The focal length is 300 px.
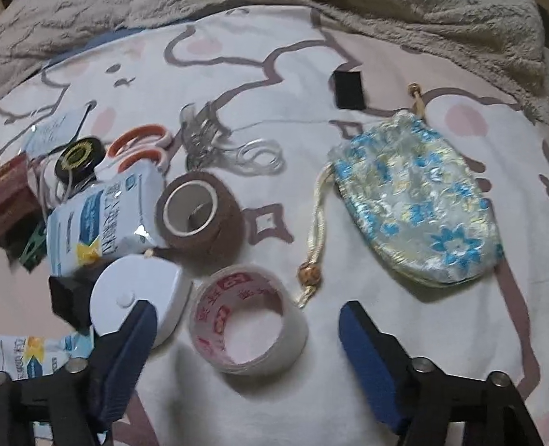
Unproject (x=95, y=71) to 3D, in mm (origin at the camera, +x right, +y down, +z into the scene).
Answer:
(-240, -211, 318)

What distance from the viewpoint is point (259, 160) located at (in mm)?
181

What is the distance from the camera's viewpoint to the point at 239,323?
136 mm

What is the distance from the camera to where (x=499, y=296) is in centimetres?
12.3

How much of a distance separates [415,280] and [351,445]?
80mm

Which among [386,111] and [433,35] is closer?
[386,111]

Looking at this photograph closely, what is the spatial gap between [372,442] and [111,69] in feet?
1.459

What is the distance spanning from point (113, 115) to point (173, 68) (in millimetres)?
85

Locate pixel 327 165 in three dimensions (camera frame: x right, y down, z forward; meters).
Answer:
(0.031, -0.033, 0.168)

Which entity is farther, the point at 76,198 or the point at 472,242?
the point at 76,198

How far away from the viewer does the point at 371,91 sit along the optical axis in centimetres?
22.9

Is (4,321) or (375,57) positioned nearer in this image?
(4,321)

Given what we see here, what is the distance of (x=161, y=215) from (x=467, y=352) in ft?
0.555

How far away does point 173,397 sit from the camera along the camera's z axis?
0.118m

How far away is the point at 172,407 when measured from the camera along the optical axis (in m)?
0.115

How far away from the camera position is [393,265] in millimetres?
133

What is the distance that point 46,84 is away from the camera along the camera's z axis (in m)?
0.334

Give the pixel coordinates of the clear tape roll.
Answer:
(249, 320)
